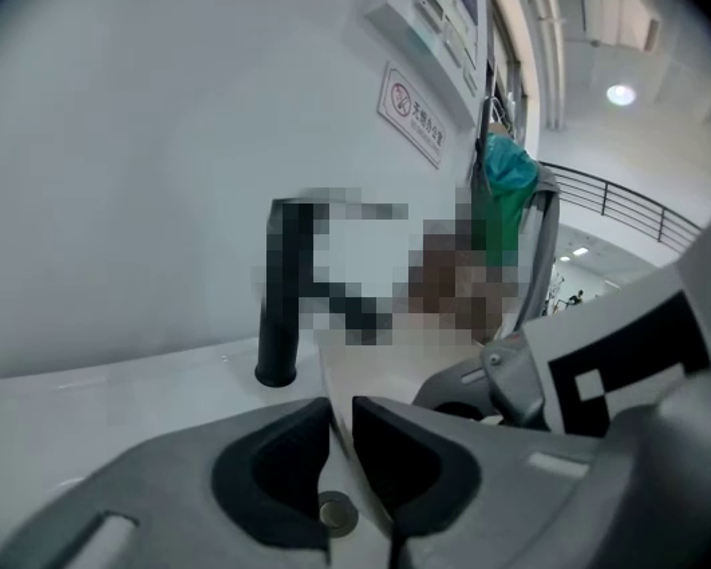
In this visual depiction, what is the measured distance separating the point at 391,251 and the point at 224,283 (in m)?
0.324

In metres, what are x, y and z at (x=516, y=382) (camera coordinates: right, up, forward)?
(0.067, -0.039, 0.066)

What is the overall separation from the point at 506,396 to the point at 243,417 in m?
0.110

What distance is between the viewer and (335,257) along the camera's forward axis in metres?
0.326

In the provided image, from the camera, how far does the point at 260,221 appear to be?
8.63 inches

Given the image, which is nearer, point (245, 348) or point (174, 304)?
point (174, 304)

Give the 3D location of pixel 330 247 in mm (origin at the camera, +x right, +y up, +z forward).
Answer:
(-39, 59, 310)

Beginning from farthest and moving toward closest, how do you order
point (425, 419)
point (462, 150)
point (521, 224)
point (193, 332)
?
point (521, 224) > point (462, 150) > point (193, 332) > point (425, 419)

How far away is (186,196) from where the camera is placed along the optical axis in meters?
0.152

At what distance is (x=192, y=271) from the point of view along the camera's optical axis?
0.578 ft

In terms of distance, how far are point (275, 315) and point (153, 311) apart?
143mm

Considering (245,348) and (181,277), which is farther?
(245,348)

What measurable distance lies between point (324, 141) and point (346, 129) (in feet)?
0.147

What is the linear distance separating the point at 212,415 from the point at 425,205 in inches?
21.14

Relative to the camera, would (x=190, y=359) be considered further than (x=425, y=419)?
Yes

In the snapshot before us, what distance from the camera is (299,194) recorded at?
0.802 ft

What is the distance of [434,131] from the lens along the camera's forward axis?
40.3 cm

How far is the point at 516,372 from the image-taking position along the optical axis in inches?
2.69

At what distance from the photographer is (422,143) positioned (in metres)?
0.386

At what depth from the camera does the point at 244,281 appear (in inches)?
8.90

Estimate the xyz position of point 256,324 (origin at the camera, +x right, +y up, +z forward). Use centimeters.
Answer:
(-13.5, -5.4, 25.3)

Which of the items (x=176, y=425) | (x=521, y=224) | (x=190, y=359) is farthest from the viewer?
(x=521, y=224)

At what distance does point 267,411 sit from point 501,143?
883mm
